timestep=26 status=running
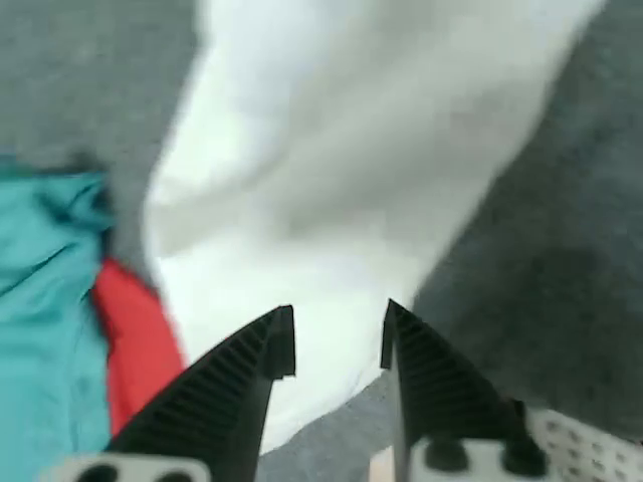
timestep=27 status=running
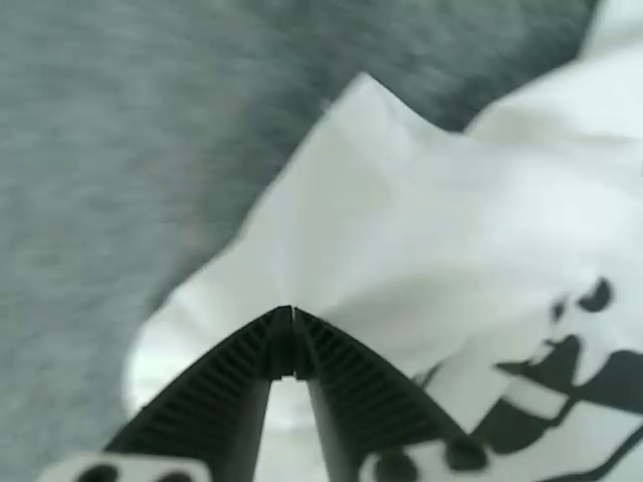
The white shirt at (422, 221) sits 13.9 centimetres from the camera.
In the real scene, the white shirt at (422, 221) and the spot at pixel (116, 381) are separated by 14.4 centimetres, point to point.
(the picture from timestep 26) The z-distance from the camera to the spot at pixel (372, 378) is 22.7 centimetres.
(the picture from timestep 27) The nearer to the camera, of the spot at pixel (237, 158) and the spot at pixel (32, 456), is the spot at pixel (237, 158).
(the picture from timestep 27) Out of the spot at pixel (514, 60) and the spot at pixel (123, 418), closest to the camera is the spot at pixel (514, 60).
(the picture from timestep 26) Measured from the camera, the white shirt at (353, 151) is 21.1 centimetres away.
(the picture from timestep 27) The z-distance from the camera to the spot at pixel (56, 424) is 20.2 centimetres.
